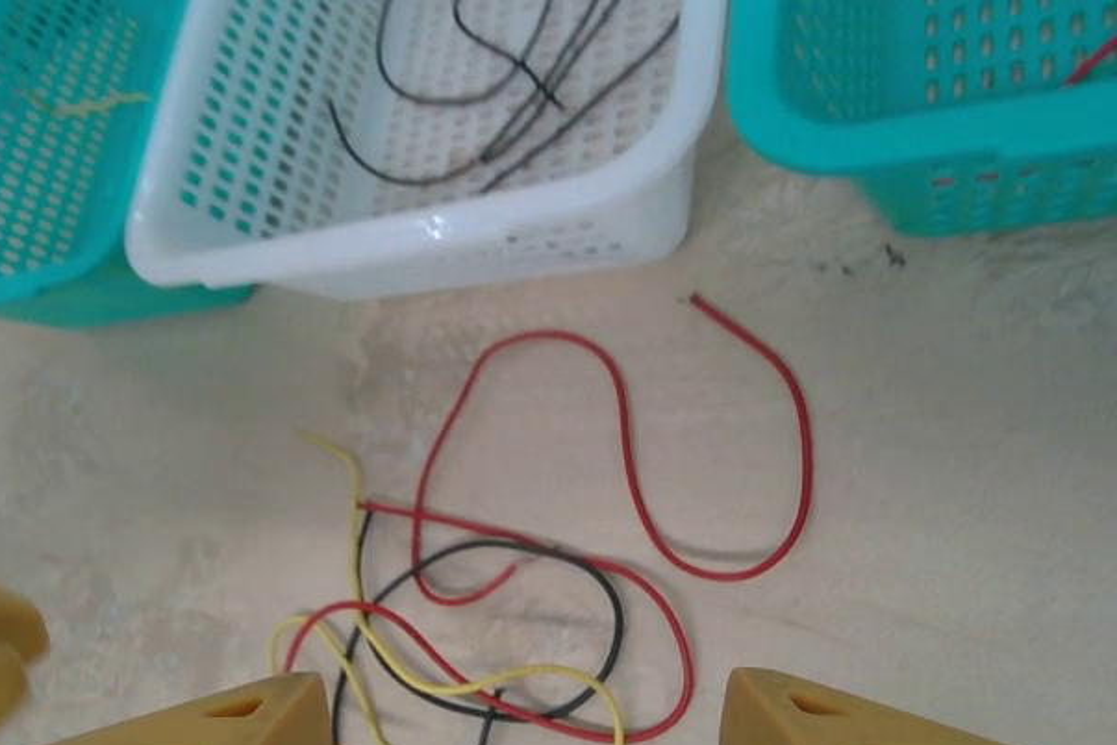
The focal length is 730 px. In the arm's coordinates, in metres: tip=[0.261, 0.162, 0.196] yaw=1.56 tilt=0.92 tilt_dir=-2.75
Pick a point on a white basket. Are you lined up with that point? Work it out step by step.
White basket: pixel (254, 195)
Where the gripper would land, going straight down: (777, 709)
Gap right in the image ≈ -0.213 m
Gap up in the image ≈ 0.242 m
Image right, in the arm's axes = (cos(yaw), sin(yaw)) = (cos(1.56), sin(1.56)) = (0.011, 1.000)
Image up, in the arm's axes = (-sin(yaw), cos(yaw)) = (-1.000, 0.011)
Move = gap right × image right + gap up × image up = -0.213 × (0.011, 1.000) + 0.242 × (-1.000, 0.011) = (-0.244, -0.210) m
Target = tip + move = (0.261, 0.162) + (-0.244, -0.210) = (0.017, -0.048) m
Distance to move = √((-0.244)² + (-0.210)²) = 0.322 m
Lined up (within 0.02 m)? 0.322 ≥ 0.02, so no
